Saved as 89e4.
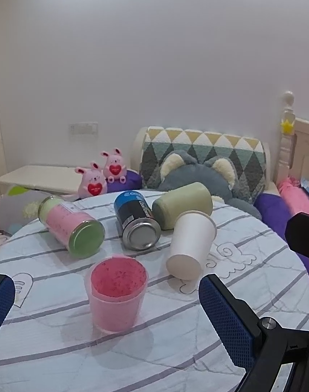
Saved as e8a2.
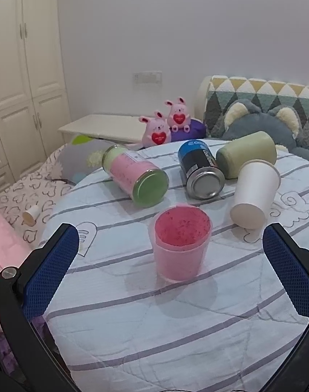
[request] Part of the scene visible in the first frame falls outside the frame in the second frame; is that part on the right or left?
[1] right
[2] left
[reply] [1]
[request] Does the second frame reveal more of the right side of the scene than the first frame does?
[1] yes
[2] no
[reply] [2]
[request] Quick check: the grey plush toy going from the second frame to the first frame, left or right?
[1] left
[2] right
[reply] [1]
